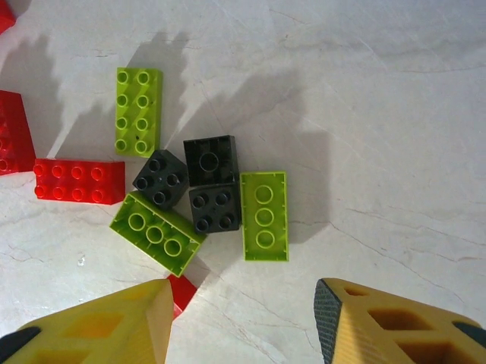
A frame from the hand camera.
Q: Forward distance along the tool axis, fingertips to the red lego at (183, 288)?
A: approx. 9.7 centimeters
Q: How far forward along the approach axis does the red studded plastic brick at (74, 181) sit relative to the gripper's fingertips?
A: approx. 12.8 centimeters
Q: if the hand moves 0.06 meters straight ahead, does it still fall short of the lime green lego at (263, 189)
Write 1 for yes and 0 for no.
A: 1
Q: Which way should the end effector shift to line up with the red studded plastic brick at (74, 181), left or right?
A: left
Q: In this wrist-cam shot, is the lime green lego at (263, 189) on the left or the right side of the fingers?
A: right
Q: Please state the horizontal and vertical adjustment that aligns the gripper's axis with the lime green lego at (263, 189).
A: 1.5 centimeters to the right / 2.3 centimeters down
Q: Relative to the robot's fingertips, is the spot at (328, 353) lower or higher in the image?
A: lower
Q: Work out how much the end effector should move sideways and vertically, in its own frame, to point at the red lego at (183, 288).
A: 4.4 centimeters to the left / 9.7 centimeters down
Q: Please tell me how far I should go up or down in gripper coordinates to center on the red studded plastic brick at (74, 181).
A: 2.3 centimeters down
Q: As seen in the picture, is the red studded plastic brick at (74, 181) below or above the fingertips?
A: above
